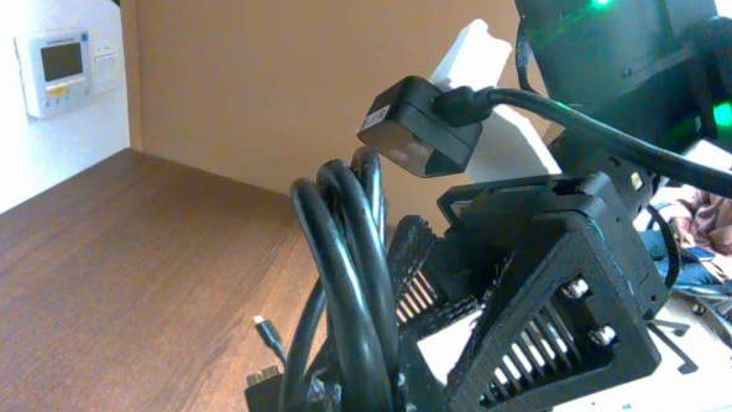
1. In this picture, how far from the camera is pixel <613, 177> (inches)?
6.9 in
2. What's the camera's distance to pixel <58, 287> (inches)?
21.7 in
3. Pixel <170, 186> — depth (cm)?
82.3 cm
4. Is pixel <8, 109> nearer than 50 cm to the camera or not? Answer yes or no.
no
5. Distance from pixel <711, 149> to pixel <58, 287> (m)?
0.707 m
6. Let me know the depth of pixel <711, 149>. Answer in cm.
20.1 cm
